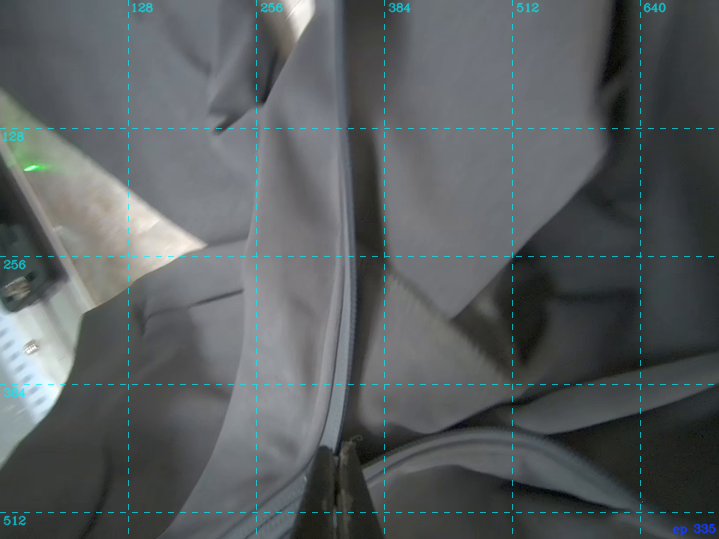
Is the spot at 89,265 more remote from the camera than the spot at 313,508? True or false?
True
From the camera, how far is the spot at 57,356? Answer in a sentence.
The camera is separated from the spot at 57,356 by 233 mm.
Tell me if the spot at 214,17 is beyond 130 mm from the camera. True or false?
True
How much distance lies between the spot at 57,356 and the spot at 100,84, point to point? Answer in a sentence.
distance from the spot at 57,356 to the spot at 100,84 is roughly 210 mm
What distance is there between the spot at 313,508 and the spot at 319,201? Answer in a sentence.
The 3D distance between the spot at 313,508 and the spot at 319,201 comes to 96 mm.
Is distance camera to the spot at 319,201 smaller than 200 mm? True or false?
True
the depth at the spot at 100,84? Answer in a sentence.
The spot at 100,84 lies at roughly 192 mm from the camera.
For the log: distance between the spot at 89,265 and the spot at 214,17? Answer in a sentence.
The direct distance between the spot at 89,265 and the spot at 214,17 works out to 191 mm.
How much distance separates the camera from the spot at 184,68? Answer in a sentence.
Judging by eye, the spot at 184,68 is 178 mm from the camera.
